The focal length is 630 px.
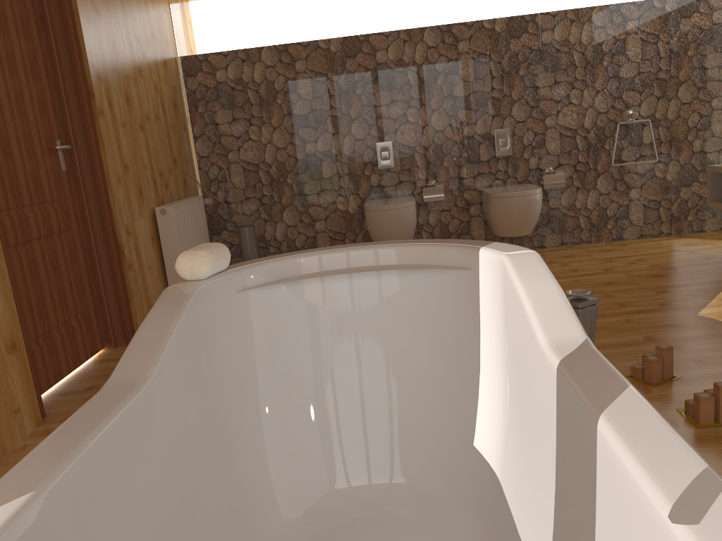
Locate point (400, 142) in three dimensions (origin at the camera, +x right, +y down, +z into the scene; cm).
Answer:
(30, -96, 468)

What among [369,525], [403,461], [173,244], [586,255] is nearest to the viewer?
[369,525]

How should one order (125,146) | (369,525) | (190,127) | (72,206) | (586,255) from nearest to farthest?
(369,525), (72,206), (125,146), (586,255), (190,127)

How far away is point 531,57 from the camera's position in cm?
452

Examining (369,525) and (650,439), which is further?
(369,525)

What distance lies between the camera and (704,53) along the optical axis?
14.6 ft

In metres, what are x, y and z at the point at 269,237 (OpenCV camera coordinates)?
(-0.71, -0.26, 4.88)

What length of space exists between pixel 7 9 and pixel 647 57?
4.03 metres

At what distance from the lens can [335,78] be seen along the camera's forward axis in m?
4.60

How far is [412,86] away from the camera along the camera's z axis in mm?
4596

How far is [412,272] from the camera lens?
1.66 metres

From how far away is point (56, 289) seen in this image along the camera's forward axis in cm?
299

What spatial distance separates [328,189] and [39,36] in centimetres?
224

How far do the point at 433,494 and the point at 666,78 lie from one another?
4.06 metres

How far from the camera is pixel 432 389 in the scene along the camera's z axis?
165 centimetres

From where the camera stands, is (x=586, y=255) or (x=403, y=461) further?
(x=586, y=255)

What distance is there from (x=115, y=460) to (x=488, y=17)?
4.28 meters

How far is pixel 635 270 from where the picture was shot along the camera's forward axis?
3.86 meters

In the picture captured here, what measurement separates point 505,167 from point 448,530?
3.60 metres

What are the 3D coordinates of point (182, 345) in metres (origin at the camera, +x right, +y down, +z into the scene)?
(-0.37, 0.16, 1.31)

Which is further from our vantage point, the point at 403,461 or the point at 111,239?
the point at 111,239

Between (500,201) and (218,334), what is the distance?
3133mm

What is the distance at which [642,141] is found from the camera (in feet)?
15.1
